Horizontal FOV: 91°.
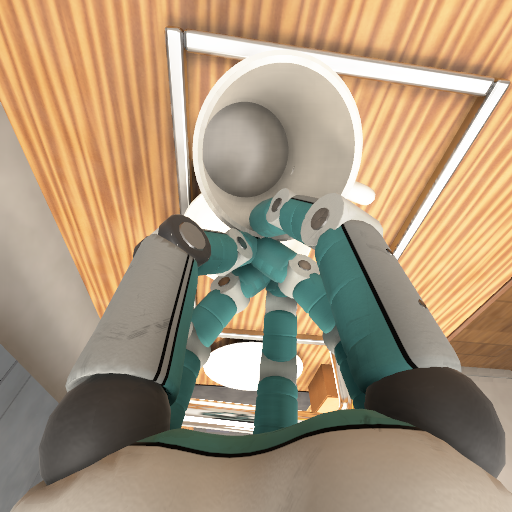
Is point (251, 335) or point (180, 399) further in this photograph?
point (251, 335)

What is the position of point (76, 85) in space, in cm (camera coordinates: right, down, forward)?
(-20.0, -19.0, 27.7)

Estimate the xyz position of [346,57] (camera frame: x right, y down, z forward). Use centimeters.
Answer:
(8.9, -19.6, 24.5)

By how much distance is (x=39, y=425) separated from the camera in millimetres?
747

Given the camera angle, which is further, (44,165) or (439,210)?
(439,210)

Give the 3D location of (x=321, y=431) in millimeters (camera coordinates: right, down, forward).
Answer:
(9, 23, 33)

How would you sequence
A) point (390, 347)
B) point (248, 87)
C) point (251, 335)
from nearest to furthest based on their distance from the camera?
point (390, 347) → point (248, 87) → point (251, 335)

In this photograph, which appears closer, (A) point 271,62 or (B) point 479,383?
(A) point 271,62

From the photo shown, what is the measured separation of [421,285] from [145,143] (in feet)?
1.70

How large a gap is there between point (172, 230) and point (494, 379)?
349.1 cm

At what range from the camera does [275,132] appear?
0.19m

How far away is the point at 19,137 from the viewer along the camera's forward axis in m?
0.31

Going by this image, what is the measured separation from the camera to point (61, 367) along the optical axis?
131.5cm

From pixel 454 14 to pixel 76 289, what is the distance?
1.69 meters

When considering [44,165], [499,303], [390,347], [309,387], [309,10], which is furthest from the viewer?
[499,303]

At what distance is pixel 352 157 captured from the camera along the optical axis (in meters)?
0.12

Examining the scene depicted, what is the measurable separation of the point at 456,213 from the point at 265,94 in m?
0.37

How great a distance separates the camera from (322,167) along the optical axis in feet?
0.49

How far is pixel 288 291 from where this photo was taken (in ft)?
0.40

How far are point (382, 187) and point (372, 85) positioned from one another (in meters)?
0.13

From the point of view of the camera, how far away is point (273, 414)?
0.11 m

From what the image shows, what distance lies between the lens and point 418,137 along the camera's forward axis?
30.6 cm

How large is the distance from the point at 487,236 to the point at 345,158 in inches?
16.66
